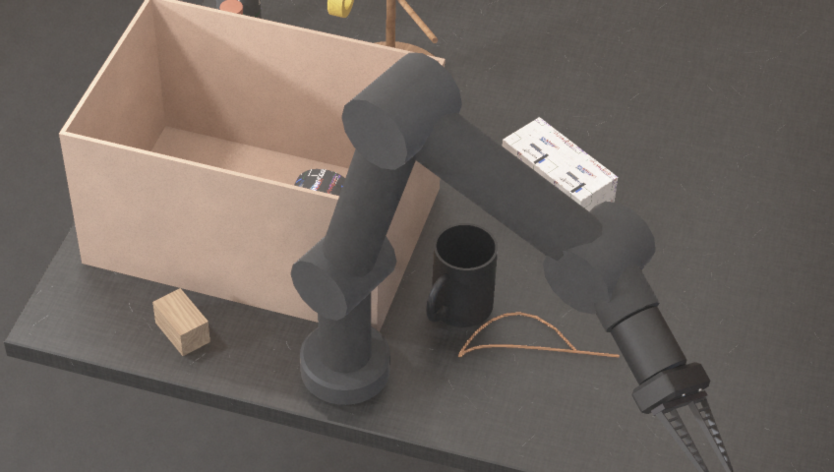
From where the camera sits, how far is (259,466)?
2911 mm

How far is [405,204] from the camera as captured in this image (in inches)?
82.01

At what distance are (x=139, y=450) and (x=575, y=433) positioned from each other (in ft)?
3.69

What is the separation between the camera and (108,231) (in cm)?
211.2

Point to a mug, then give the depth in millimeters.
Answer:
(457, 285), 2061 millimeters

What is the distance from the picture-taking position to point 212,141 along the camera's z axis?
2318 millimetres

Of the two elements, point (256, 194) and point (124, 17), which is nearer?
point (256, 194)

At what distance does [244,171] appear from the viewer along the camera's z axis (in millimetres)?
2281

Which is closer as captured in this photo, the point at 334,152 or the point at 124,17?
the point at 334,152

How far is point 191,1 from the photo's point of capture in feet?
12.18

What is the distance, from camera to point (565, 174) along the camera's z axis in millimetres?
2190

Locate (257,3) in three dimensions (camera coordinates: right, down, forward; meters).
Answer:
(-0.217, -0.315, 2.403)

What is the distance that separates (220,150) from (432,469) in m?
0.83

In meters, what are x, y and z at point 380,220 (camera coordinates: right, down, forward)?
(-0.038, -0.016, 1.807)

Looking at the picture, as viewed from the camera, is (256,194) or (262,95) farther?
(262,95)

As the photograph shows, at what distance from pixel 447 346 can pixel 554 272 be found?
1.117 feet

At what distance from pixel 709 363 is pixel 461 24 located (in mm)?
668

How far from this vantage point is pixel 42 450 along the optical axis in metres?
2.92
